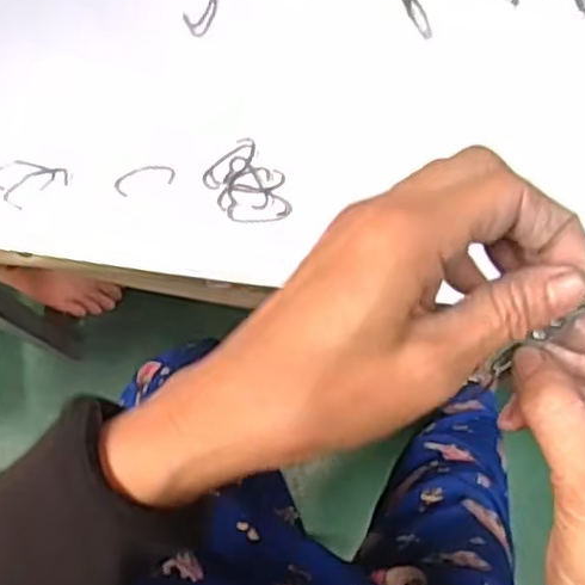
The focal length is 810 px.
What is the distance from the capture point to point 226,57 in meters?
0.460

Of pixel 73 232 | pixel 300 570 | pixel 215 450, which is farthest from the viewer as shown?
pixel 300 570

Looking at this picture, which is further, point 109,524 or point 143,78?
point 143,78

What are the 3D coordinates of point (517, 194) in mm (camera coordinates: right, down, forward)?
(65, -28, 238)

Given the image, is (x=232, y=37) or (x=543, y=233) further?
(x=232, y=37)

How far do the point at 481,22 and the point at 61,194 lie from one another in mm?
254

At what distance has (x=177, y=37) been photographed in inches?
18.14

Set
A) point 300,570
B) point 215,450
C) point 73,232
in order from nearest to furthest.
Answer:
point 215,450 < point 73,232 < point 300,570

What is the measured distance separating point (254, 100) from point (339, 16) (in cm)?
7.0

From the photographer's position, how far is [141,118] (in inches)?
17.70

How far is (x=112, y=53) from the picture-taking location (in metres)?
0.458

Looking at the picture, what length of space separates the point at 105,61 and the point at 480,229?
0.295 metres

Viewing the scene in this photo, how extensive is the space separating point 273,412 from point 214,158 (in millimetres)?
251

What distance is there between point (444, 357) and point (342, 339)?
0.030 m

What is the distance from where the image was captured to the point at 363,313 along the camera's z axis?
21.9cm

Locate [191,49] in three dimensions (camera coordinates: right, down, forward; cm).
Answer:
(-5.7, -13.6, 46.1)

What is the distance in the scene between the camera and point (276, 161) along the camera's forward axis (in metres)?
0.447

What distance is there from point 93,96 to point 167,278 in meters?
0.109

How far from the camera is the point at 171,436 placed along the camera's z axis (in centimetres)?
23.4

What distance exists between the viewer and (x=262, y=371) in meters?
0.223

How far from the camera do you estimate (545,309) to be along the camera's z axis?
240 millimetres

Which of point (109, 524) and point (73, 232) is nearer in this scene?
point (109, 524)

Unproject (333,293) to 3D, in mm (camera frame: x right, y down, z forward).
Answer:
(11, 0, 222)
